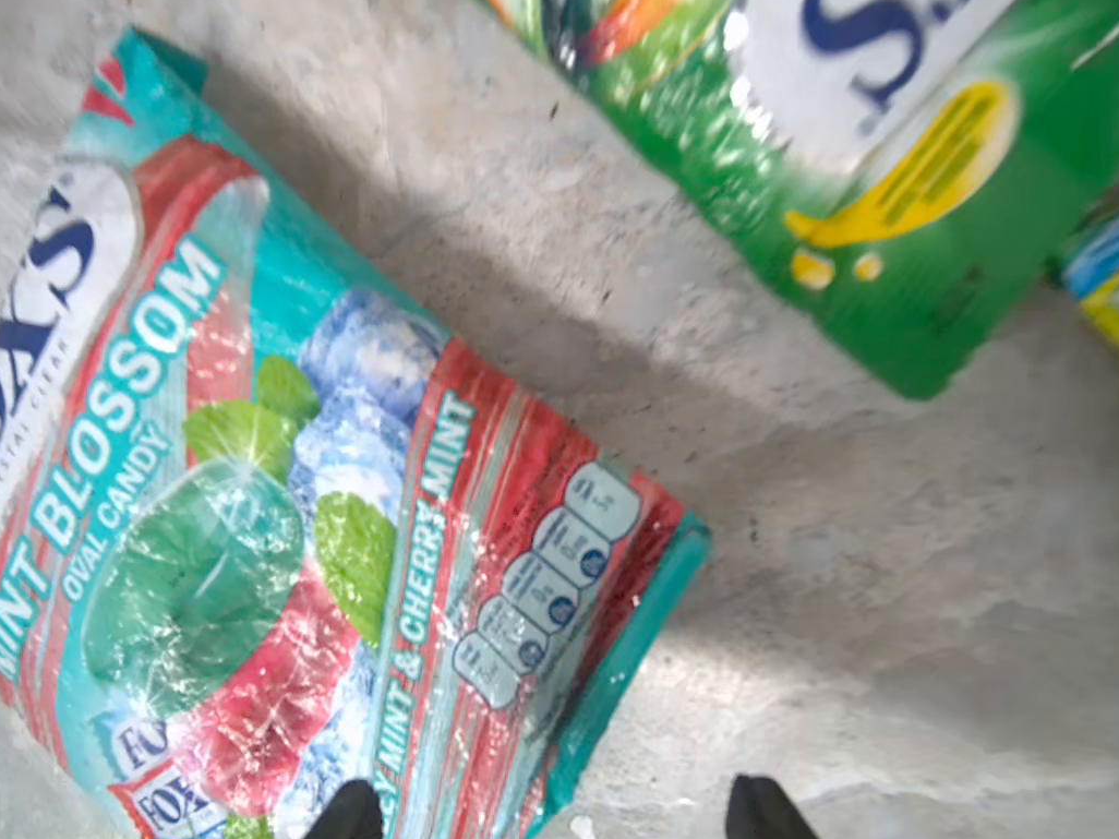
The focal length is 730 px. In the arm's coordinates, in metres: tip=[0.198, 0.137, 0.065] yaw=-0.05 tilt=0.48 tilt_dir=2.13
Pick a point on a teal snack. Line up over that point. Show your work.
Teal snack: pixel (269, 492)
Spot straight below the gripper: (590, 720)
Offset right in the image ≈ -0.057 m
Offset up in the image ≈ 0.033 m
Image right, in the arm's axes = (cos(yaw), sin(yaw)) = (cos(-0.05), sin(-0.05)) = (0.999, -0.050)
Image up, in the arm's axes = (-sin(yaw), cos(yaw)) = (0.050, 0.999)
Move = offset right · image right + offset up · image up = -0.057 · (0.999, -0.050) + 0.033 · (0.050, 0.999) = (-0.055, 0.036) m
Goal = tip + move = (0.198, 0.137) + (-0.055, 0.036) = (0.143, 0.173) m
Length of the move = √((-0.055)² + 0.036²) = 0.066 m
Lined up to begin with (within 0.02 m)? 0.066 ≥ 0.02, so no
